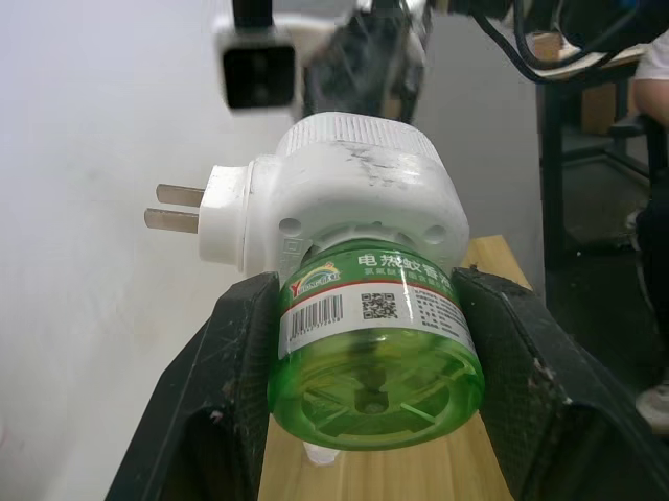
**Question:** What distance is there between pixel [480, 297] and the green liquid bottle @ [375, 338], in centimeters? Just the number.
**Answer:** 2.5

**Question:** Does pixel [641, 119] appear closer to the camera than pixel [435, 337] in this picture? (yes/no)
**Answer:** No

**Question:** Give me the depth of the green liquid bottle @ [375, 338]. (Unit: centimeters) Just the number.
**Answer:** 6.8

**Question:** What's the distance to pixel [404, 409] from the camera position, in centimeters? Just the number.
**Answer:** 7.9

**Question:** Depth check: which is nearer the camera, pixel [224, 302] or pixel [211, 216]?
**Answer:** pixel [224, 302]

